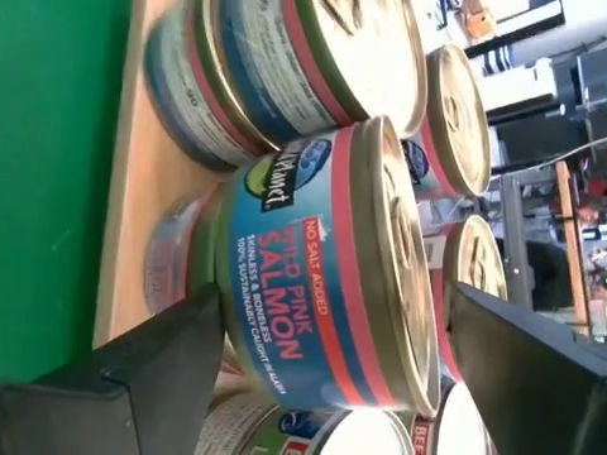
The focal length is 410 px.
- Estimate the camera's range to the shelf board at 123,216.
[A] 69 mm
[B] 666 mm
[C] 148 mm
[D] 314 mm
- C
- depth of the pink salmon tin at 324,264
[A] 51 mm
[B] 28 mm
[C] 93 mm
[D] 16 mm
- C
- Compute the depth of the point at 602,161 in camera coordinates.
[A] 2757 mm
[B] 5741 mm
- A
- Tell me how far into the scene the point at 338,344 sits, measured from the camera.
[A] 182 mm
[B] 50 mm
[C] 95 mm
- C
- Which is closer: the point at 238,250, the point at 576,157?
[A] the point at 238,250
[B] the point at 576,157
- A
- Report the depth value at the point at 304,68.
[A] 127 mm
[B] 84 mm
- A
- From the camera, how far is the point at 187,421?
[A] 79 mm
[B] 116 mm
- A
